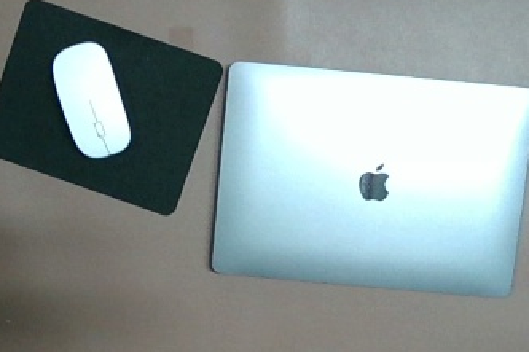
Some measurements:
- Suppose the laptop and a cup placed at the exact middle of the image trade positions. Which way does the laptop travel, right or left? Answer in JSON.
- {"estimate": "left"}
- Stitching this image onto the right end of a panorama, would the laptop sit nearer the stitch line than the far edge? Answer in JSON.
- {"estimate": "no"}
